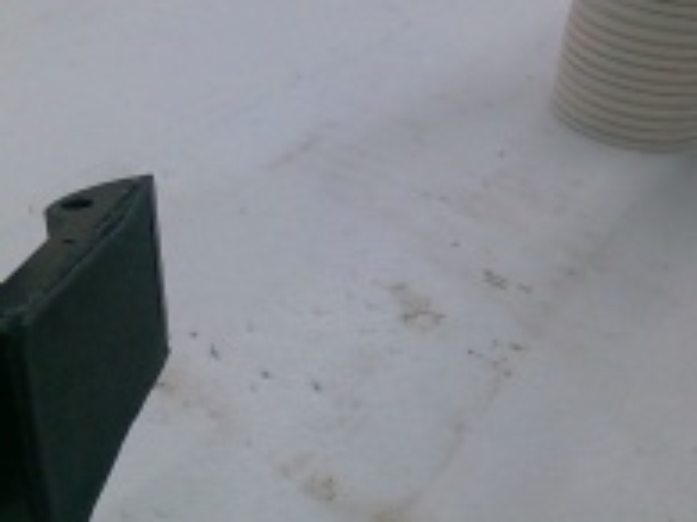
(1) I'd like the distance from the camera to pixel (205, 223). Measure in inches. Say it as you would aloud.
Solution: Ten inches
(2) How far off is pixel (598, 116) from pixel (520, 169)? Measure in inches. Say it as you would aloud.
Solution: Two inches
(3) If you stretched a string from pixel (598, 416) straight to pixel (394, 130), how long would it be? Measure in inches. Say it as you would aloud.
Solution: Six inches
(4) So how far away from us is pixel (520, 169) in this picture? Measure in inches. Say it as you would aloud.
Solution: Twelve inches
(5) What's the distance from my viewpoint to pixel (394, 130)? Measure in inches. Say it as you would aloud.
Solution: Thirteen inches
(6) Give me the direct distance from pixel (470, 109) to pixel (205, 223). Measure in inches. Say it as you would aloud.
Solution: Six inches
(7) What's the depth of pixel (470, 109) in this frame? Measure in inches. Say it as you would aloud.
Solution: Fourteen inches
